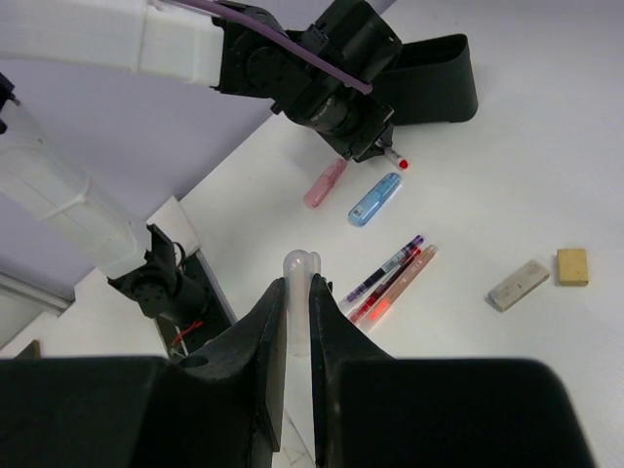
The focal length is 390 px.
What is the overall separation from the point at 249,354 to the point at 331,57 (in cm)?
32.5

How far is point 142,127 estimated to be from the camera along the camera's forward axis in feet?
2.172

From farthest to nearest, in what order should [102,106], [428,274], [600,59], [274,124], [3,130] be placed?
[274,124]
[102,106]
[600,59]
[428,274]
[3,130]

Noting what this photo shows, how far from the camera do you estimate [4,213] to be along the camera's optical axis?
634 mm

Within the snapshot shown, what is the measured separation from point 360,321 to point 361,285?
0.043 meters

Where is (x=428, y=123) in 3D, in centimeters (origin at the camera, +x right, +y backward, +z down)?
(15.9, -53.4, -15.8)

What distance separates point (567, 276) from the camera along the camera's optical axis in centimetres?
33.9

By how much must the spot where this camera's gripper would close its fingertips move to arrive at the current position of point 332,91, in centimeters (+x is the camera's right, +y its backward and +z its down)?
(2.3, -20.8, -15.5)

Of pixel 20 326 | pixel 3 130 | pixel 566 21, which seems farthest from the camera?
pixel 20 326

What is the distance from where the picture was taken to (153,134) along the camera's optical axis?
677mm

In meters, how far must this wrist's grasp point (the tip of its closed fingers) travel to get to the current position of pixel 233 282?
0.420

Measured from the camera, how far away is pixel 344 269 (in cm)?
47.2

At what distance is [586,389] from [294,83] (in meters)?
0.345

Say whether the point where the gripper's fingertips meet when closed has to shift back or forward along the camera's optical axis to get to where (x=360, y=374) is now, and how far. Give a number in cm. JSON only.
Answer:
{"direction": "back", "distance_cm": 11.6}

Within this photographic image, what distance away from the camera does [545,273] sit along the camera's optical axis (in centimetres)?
35.0

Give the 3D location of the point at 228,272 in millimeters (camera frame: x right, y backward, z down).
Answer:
(-126, -569, 53)

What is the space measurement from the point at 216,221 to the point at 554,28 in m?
0.568

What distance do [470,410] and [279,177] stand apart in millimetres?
613

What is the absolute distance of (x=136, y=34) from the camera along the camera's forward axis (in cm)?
28.2

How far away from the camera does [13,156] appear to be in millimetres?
316

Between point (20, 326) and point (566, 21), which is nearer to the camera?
point (566, 21)

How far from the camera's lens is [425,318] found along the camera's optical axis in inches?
15.44

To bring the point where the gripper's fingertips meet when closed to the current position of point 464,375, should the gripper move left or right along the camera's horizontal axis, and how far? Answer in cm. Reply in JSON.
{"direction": "right", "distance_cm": 1.8}

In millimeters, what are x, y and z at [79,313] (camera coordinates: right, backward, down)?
(-436, -710, 143)

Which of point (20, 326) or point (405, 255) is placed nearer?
point (405, 255)

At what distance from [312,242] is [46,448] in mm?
493

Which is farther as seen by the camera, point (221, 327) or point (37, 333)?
point (37, 333)
